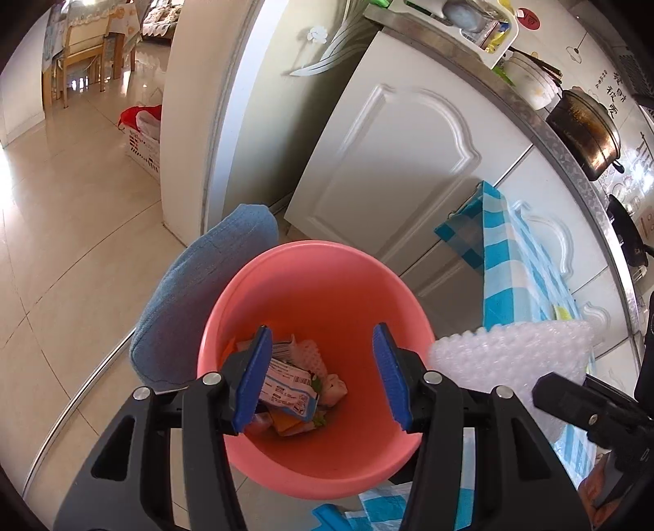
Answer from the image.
In the actual world, pixel [202, 106] is how far from pixel [333, 337]? Reply in plain English. As the crow flies, pixel [202, 106] to pixel [333, 337] is 17.5 inches.
Estimate the distance from the camera to pixel [341, 400]. Reply in plain English. In this image, the depth of pixel [341, 400] is roughly 13.1 inches.
What distance is pixel [476, 111] from the camera at? Reply in plain English. The depth of pixel [476, 111] is 14.3 inches.
which is deeper pixel [333, 337] or pixel [470, 134]
Reply in plain English. Of the pair pixel [333, 337] and pixel [470, 134], the one farther out is pixel [470, 134].
Estimate the distance that separates pixel [470, 134] and pixel [476, 111]. Reply in plain English. Pixel [470, 134] and pixel [476, 111] are 2.2 inches apart.
How far is it from pixel [378, 130] over to pixel [532, 215]? Reply in plain English. The distance from pixel [378, 130] to pixel [532, 215] is 16.3 inches.
I want to know how far pixel [378, 130] is from the camera. Reply in plain English. Measured from the camera, pixel [378, 130] is 19.7 inches away.
